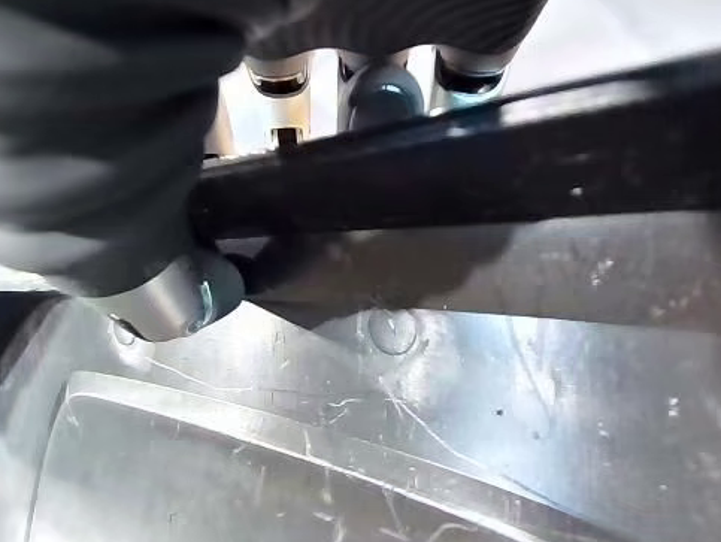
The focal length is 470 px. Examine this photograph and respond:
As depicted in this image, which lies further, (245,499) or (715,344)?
(245,499)

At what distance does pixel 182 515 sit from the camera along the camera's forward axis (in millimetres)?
136

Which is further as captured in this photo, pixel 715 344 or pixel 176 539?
pixel 176 539

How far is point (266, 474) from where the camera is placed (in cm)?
12.4

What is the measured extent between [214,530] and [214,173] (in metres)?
0.098

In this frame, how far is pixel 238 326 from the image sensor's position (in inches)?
5.15

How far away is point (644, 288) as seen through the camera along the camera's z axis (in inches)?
3.91

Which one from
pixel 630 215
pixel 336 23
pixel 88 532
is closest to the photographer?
pixel 336 23

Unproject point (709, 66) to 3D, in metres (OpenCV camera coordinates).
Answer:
(0.052, -0.031, 0.072)

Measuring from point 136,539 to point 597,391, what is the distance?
13.8cm

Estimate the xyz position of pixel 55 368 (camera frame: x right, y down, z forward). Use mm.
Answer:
(-122, 39, 183)

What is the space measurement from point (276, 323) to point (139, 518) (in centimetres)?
8.1

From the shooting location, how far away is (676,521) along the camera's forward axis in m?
0.089

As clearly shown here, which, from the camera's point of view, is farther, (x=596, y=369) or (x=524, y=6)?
(x=596, y=369)

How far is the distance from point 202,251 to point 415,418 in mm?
62

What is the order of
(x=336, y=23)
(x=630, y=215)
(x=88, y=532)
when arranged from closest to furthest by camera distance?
(x=336, y=23) < (x=630, y=215) < (x=88, y=532)

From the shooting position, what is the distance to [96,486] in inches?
6.20

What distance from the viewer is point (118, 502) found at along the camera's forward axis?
150 mm

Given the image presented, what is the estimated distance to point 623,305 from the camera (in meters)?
0.100

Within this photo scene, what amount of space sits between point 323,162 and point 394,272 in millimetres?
31

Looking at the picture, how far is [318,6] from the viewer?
2.55 inches

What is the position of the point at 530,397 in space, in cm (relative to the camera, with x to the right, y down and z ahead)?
(3.7, 2.7, 10.4)
